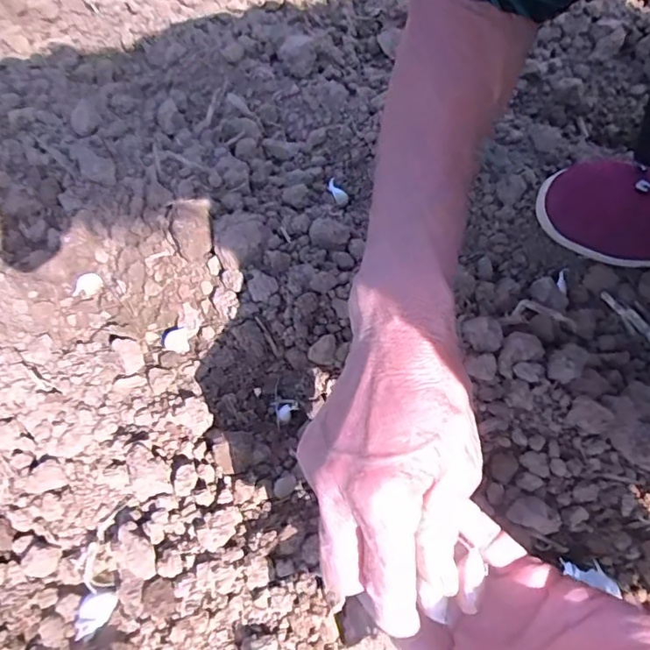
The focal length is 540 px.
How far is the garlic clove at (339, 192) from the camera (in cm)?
49.7
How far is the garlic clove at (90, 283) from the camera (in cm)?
46.3
